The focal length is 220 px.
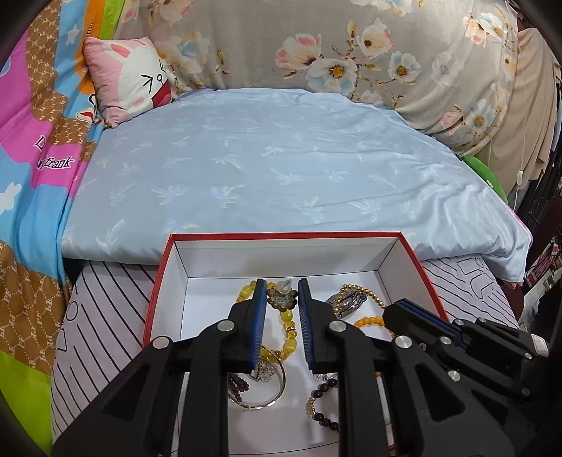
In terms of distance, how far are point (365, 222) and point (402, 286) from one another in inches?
3.71

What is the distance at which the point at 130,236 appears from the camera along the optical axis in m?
0.19

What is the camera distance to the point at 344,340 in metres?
0.07

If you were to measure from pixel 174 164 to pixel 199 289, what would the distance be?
209 millimetres

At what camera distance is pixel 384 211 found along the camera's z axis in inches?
10.93

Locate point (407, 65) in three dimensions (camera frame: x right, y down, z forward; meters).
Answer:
(0.567, -0.730, 0.635)

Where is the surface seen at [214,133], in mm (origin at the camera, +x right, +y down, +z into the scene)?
(-141, -200, 410)

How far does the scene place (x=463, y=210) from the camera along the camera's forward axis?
1.115 feet

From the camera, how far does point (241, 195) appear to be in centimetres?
26.6

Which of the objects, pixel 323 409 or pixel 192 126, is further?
pixel 192 126

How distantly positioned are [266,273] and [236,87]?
2.799 ft

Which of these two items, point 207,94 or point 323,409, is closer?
point 323,409

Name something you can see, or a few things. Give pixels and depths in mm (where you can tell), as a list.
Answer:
- gold bangle (267,396)
- yellow bead bracelet (286,320)
- brown flower-shaped ornament (281,301): 122 mm
- pink bunny pillow (134,77): 433 mm
- folded light blue quilt (263,158): 345 mm

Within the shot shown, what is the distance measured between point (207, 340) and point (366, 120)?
2.669 feet

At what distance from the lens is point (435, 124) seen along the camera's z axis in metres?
0.79

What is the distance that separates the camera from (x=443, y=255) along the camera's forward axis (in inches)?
10.07

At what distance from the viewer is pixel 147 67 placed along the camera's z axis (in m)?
0.47

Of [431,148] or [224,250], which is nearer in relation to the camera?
[224,250]
